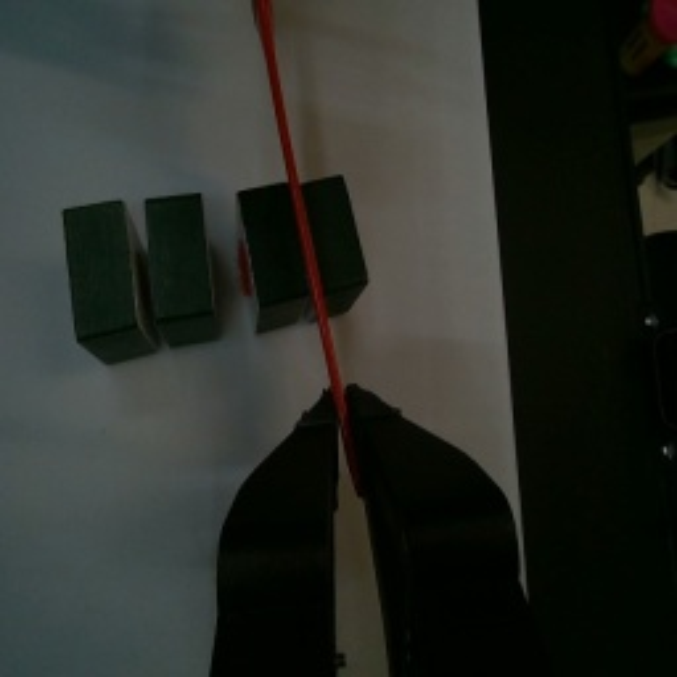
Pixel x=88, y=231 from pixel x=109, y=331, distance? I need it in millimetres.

27 mm.

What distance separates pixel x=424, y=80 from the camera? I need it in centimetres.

21.5 cm.

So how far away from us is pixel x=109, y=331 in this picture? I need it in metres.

0.134 m.

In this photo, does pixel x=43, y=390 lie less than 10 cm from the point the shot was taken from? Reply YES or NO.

NO.

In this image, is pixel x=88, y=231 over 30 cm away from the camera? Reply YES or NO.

NO.

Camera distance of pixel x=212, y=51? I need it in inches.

7.5 in.

